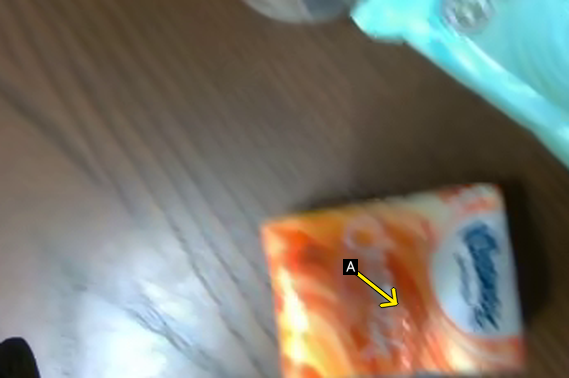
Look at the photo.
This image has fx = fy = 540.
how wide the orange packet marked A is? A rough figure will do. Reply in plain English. Just about 0.07 m.
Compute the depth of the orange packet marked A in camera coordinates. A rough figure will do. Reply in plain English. Estimated at 0.16 m.
